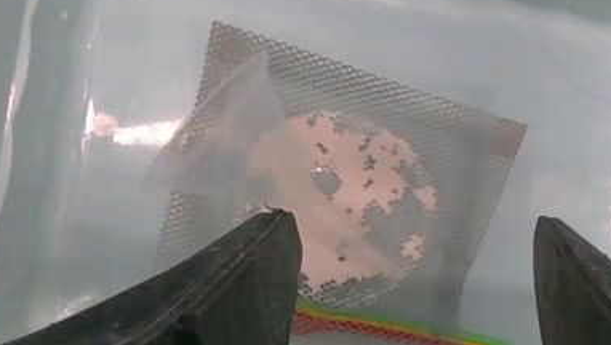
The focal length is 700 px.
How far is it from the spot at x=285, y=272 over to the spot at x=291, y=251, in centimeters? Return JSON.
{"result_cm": 0.8}
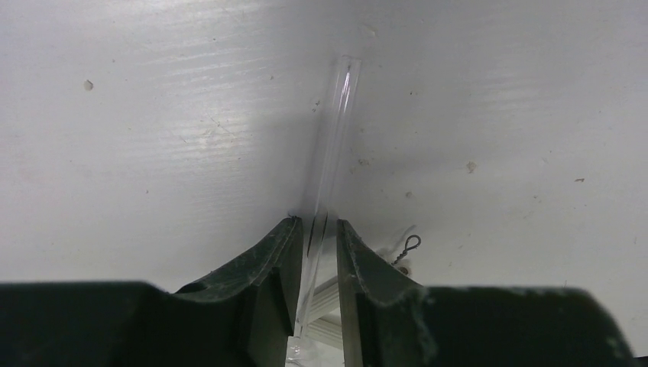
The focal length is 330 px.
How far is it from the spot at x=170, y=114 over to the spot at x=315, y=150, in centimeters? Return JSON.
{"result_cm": 5.6}
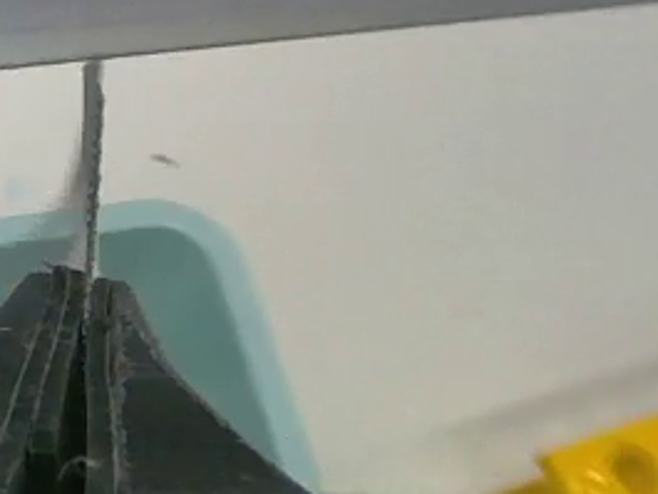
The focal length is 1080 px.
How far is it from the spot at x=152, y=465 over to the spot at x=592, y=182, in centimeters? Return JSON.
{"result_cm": 61.5}
